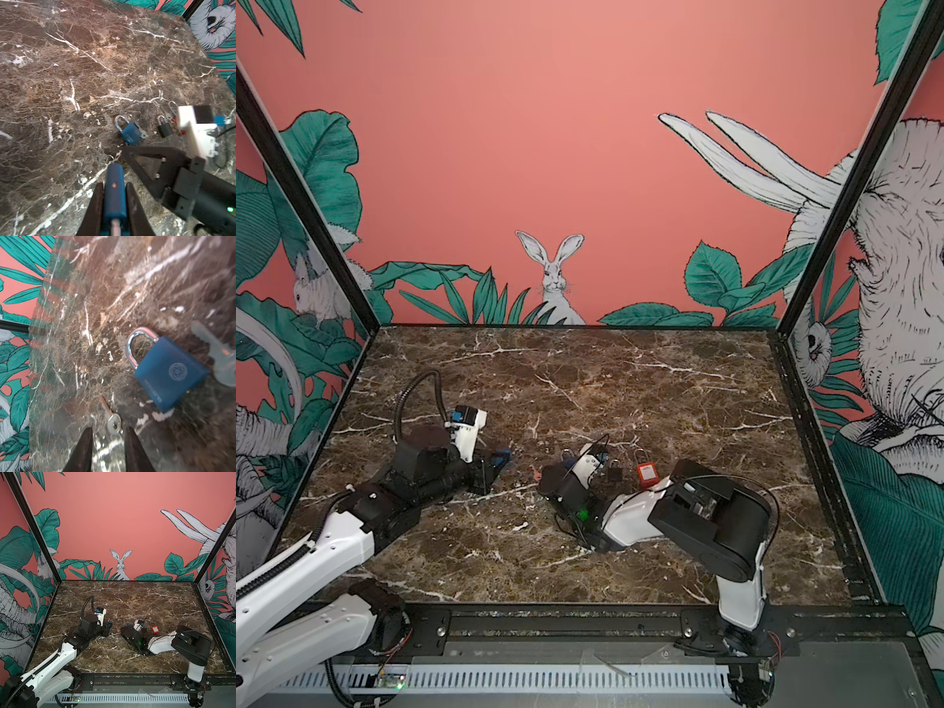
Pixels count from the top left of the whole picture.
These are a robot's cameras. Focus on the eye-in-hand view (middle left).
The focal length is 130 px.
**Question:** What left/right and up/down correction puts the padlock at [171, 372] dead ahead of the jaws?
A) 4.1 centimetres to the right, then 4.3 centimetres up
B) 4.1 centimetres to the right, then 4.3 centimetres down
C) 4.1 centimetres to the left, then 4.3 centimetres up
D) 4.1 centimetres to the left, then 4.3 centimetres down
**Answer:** A

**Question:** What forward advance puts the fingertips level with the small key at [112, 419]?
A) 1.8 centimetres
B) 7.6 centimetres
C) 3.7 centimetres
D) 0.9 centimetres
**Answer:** C

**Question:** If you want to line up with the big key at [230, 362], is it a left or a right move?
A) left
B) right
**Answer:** B

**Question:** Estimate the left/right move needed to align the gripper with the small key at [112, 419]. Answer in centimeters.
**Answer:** 0.7 centimetres to the right

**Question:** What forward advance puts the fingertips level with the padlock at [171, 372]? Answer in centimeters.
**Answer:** 0.8 centimetres

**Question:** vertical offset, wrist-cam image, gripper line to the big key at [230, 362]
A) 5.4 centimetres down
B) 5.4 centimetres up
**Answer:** B

